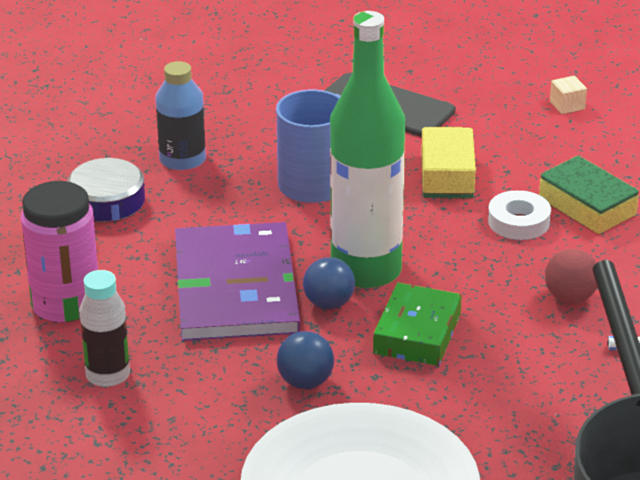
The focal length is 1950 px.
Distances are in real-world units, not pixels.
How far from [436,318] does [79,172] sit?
463 mm

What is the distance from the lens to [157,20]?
8.268 ft

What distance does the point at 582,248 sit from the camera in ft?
6.90

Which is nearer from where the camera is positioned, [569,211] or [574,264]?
[574,264]

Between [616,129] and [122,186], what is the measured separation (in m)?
0.59

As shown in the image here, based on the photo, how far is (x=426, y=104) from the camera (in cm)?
233.1

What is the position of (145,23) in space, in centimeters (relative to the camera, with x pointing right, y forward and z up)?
(-22.5, 251.4, 28.0)

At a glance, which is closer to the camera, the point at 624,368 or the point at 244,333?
the point at 624,368

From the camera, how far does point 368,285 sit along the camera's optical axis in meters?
2.05

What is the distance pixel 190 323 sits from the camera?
6.473ft

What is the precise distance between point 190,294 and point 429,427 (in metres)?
0.32

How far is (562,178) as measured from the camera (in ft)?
7.07

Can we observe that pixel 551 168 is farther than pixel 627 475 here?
Yes

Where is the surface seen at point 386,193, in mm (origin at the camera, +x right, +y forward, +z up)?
(68, 1984, 47)

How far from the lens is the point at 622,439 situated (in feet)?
5.83

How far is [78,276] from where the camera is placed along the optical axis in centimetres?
196.8

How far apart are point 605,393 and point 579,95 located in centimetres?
52.5
